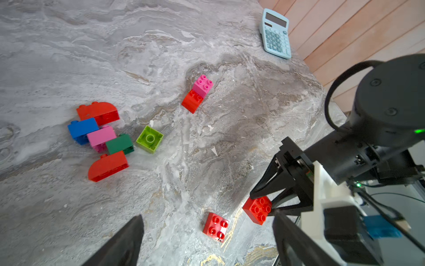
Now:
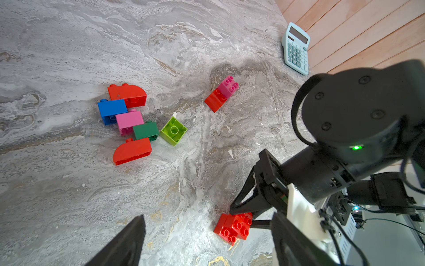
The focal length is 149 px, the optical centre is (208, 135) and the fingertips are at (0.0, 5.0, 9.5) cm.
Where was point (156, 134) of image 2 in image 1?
[131, 146]
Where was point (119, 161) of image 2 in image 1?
[96, 178]
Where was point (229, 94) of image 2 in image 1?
[203, 93]
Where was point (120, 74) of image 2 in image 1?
[91, 93]
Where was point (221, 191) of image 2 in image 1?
[208, 190]
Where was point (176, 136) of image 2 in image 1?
[153, 144]
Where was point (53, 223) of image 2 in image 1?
[39, 246]
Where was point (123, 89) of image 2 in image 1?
[92, 108]
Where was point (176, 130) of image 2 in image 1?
[152, 138]
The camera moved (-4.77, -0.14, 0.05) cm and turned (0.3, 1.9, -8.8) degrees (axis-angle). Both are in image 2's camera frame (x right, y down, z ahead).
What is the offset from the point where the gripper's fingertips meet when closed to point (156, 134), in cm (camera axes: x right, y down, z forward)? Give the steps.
Same point in image 1: (131, 146)
Lens distortion: small
Corrected for the turn = (131, 146) rotated by (-0.3, -1.9, 8.8) degrees = (124, 134)
Shift in x = 124 - 156 = -32 px
Pixels from centre = 124 - 208 = -84 px
Depth = (focal length * move right - pixels from centre * move ahead) / shift = (149 * (-4.77) - (-84) * 0.05) / (-32) = (-710.73 - (-4.2)) / (-32) = -706.53 / (-32) = 22.1 cm
Right of the camera = (x - centre x) * depth / focal length = (156 - 208) * 22.1 / 149 = -7.7 cm
Down from the camera = (y - centre y) * depth / focal length = (134 - 135) * 22.1 / 149 = -0.1 cm
From the fingertips = (right, down, depth) - fingertips = (-7.7, -0.1, 22.1) - (0.0, 5.0, 9.5) = (-7.7, -5.1, 12.6) cm
Would the fingertips close on that exact spot? no
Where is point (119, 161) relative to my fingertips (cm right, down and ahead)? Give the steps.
Same point in image 1: (96, 178)
Lens distortion: small
Corrected for the turn = (96, 178) rotated by (-0.3, -1.9, 8.8) degrees = (82, 161)
Shift in x = 82 - 119 = -37 px
Pixels from centre = 82 - 208 = -126 px
Depth = (focal length * move right - pixels from centre * move ahead) / shift = (149 * (-4.77) - (-126) * 0.05) / (-37) = (-710.73 - (-6.3)) / (-37) = -704.43 / (-37) = 19.0 cm
Right of the camera ~ -11.3 cm
Down from the camera ~ 3.1 cm
From the fingertips = (right, down, depth) - fingertips = (-11.3, 3.1, 19.0) - (0.0, 5.0, 9.5) = (-11.3, -1.9, 9.5) cm
Would the fingertips close on that exact spot? no
